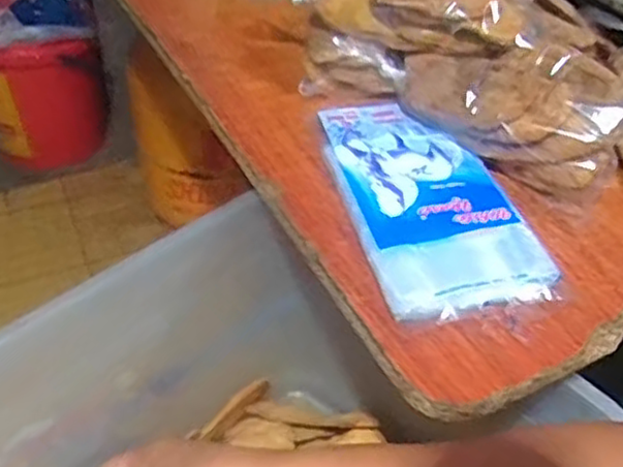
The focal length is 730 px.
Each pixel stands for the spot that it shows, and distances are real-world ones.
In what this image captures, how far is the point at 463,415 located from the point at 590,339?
9.4 centimetres

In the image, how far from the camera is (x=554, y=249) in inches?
17.93

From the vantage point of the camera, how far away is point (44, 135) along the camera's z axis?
1.639 meters

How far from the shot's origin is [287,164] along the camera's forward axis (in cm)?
51.0

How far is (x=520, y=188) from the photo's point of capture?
19.37 inches

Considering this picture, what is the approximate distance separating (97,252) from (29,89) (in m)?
0.417

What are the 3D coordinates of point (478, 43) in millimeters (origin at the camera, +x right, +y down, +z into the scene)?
(123, -140, 533)

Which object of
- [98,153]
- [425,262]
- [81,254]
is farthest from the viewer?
[98,153]

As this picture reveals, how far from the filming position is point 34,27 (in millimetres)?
1512

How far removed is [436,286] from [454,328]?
2.6 cm

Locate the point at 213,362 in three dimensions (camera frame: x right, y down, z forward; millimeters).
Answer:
(-80, 105, 598)

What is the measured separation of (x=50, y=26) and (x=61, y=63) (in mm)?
75

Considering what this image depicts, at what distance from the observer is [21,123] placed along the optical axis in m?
1.617

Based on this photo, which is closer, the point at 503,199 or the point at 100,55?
the point at 503,199

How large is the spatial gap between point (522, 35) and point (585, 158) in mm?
117

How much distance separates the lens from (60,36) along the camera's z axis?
4.950 ft

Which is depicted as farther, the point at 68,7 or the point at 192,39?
the point at 68,7

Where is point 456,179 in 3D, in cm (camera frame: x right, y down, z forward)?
(9.6, -3.6, 48.1)

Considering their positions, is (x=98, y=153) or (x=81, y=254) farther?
(x=98, y=153)

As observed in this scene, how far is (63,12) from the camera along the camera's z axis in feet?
4.963

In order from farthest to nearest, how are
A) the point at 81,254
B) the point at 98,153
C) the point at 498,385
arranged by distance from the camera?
the point at 98,153 > the point at 81,254 > the point at 498,385

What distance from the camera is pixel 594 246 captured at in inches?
18.03

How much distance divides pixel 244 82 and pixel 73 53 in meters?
1.058
